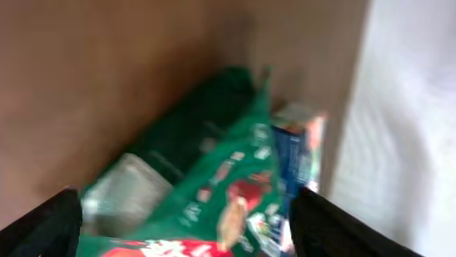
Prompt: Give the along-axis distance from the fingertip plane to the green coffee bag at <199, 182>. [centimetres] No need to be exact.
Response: Still 8 cm.

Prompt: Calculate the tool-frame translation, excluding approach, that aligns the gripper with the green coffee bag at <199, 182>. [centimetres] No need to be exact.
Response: The gripper should go 1 cm right and 6 cm down.

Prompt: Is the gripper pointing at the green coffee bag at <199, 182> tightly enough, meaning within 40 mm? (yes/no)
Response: No

